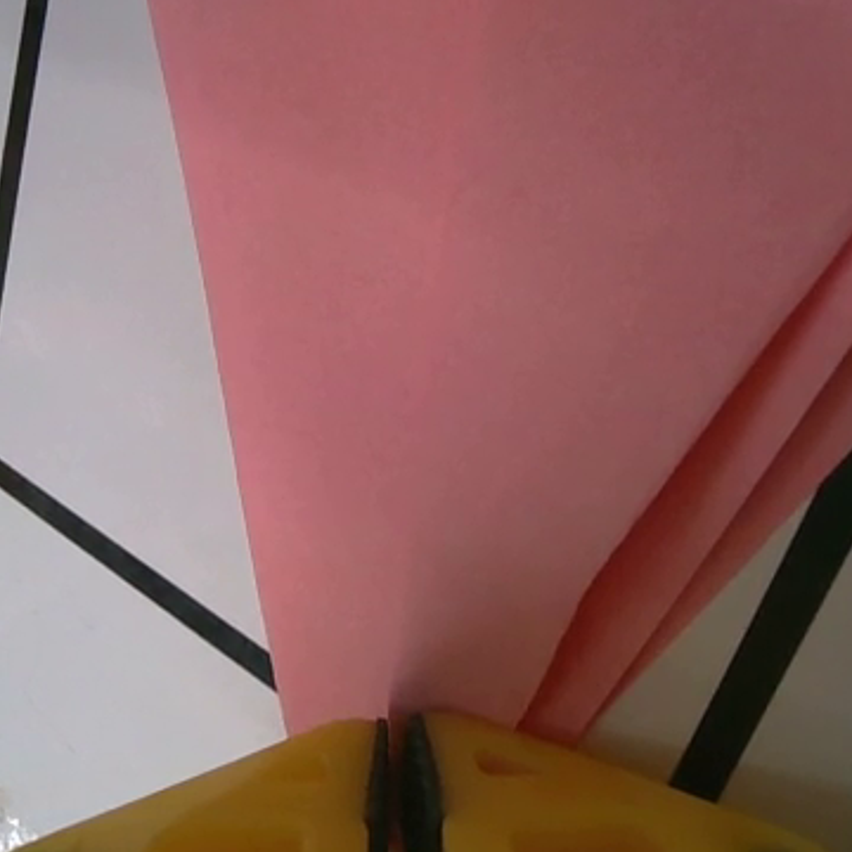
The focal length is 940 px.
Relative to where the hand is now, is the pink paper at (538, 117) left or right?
Right, I think.
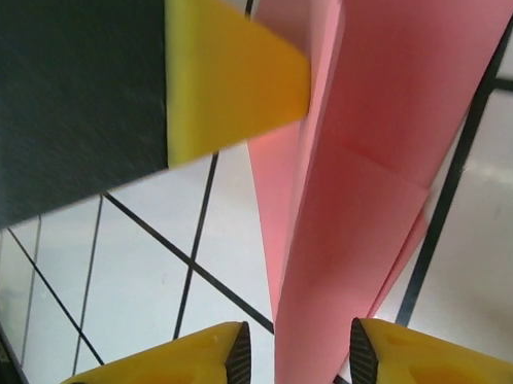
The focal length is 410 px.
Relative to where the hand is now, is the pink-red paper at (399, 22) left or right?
Right, I think.
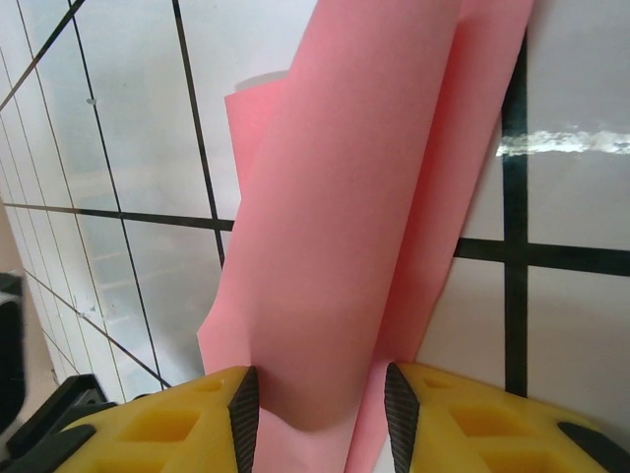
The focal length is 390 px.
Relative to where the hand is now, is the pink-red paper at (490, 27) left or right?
Right, I think.
